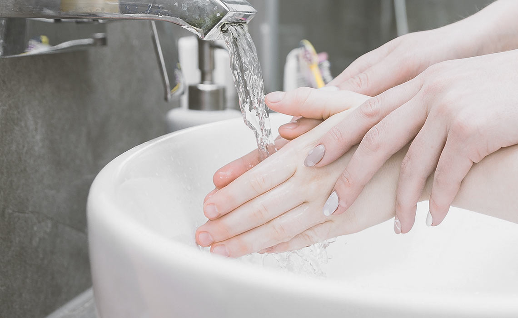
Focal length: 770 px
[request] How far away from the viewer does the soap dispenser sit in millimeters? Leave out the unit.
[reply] 781
